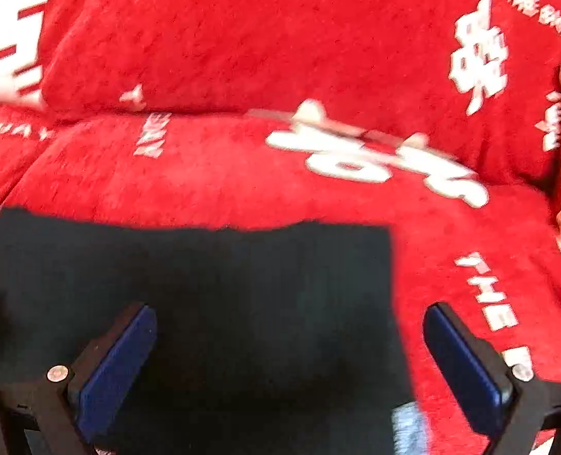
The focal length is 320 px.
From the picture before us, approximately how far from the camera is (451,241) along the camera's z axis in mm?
349

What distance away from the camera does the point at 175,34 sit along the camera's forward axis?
0.340 metres

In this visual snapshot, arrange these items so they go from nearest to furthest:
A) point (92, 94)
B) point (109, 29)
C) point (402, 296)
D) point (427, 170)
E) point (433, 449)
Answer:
point (433, 449), point (402, 296), point (109, 29), point (92, 94), point (427, 170)

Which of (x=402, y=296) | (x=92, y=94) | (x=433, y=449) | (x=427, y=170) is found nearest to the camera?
(x=433, y=449)

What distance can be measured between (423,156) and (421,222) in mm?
193

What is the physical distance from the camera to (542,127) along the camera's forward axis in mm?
473

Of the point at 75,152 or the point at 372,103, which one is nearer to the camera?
the point at 75,152

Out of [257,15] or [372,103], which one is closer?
[257,15]

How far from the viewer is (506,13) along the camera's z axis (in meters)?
0.357

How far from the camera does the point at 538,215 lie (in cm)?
47.8

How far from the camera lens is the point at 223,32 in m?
0.346

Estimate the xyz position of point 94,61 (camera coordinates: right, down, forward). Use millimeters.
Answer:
(-269, -234, 351)

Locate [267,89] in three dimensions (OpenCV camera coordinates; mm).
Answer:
(-19, -189, 407)

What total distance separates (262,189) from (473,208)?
1.060 feet

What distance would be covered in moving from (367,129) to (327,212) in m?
0.215

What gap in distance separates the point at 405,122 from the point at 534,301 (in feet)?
1.103

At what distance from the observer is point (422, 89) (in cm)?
41.8

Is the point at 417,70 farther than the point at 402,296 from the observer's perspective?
Yes

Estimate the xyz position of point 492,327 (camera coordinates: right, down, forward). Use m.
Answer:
(0.221, 0.107, 0.268)

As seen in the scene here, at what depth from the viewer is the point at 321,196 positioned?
0.357m

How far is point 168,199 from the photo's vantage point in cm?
30.3

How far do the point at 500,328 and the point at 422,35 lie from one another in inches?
15.83

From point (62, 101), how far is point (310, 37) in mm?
393
